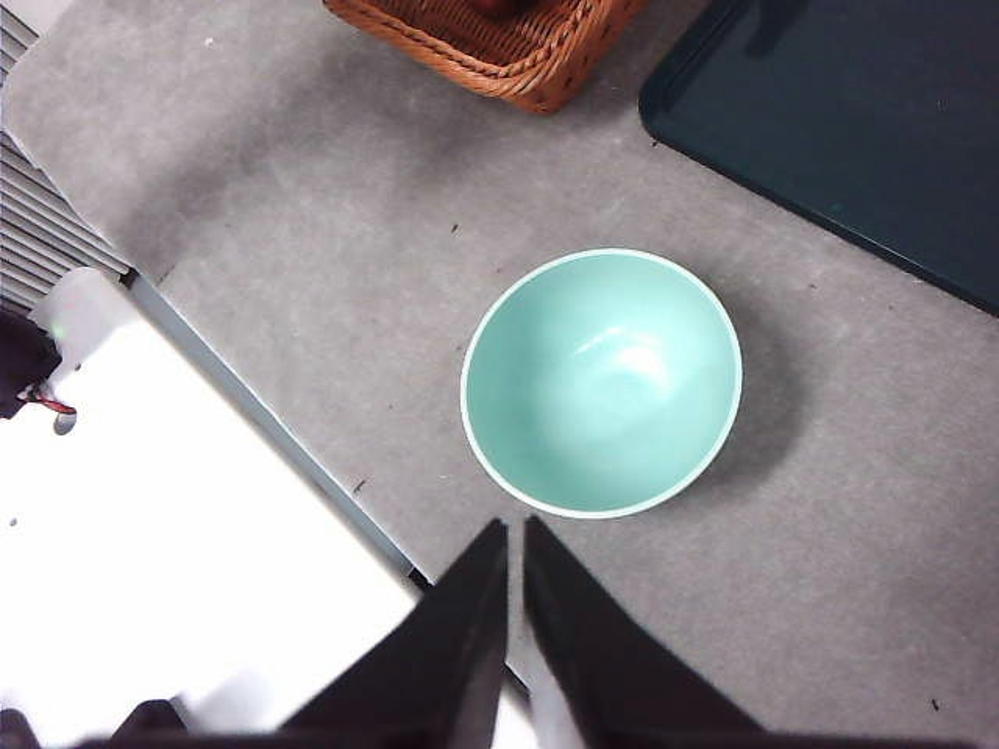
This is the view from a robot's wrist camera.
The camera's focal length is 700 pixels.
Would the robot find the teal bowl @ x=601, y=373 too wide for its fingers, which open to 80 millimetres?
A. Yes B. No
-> A
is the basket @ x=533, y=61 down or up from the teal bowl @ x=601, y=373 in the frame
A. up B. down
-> A
